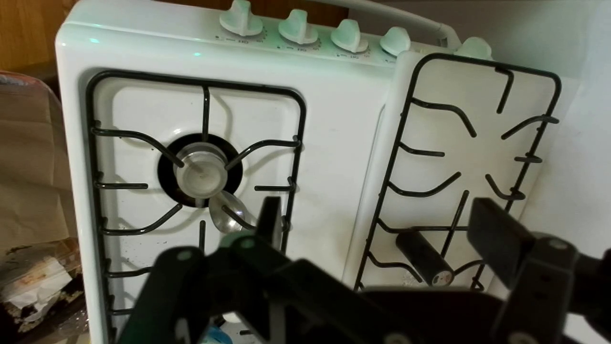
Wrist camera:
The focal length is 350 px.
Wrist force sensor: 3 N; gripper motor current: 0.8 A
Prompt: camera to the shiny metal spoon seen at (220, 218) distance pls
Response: I'd estimate 17.4 in.

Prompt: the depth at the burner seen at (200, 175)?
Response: Close to 16.6 in.

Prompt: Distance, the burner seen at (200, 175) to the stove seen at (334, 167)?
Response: Around 6.7 in, point to point.

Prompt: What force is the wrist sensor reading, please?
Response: It reads 3 N.

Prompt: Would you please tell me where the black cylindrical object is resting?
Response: It is lying on the grate on the right side of the stove.

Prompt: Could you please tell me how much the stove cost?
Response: Sorry, the photo can't show that.

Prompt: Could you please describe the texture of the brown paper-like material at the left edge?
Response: It looks creased and wrinkled.

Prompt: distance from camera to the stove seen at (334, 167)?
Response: The camera is 18.1 in from the stove seen at (334, 167).

